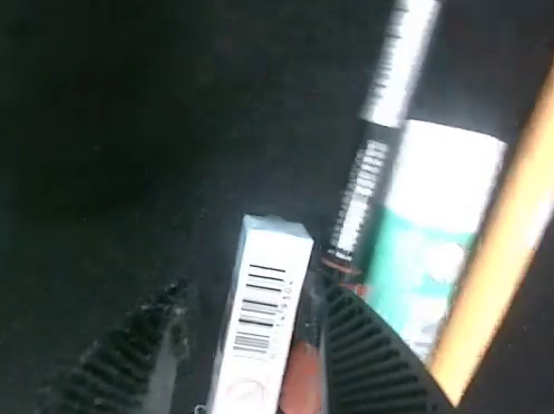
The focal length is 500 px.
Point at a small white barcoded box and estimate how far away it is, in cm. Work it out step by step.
Position in the image: (259, 333)
Edge pixels: (224, 330), (289, 343)
Apparent span = sqrt((289 - 224)^2 + (343 - 330)^2) = 66 px
True span: about 1.7 cm
Depth = focal length * true span / apparent span = 500 * 1.7 / 66 = 12.9 cm
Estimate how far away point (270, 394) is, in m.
0.128
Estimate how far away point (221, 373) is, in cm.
12.6
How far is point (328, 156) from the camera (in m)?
0.126
